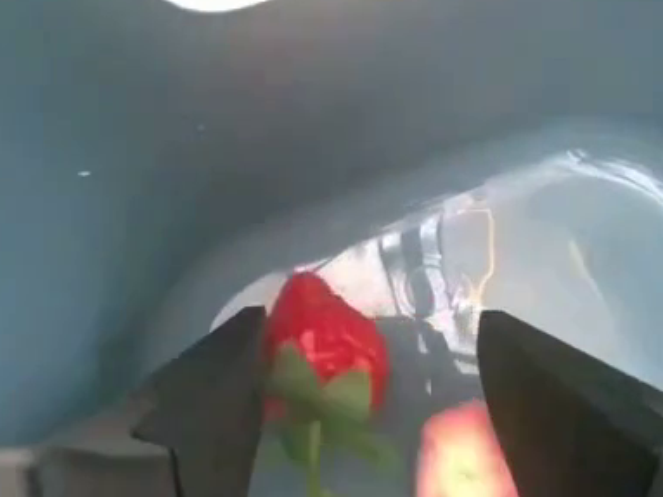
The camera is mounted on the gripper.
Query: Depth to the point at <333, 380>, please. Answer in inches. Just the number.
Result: 4.5
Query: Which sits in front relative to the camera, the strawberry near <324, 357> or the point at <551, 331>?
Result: strawberry near <324, 357>
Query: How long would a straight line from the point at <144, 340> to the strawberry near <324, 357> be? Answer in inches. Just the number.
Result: 1.5
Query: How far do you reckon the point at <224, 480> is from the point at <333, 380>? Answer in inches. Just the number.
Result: 1.4
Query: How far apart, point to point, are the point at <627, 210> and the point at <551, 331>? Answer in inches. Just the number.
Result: 1.4
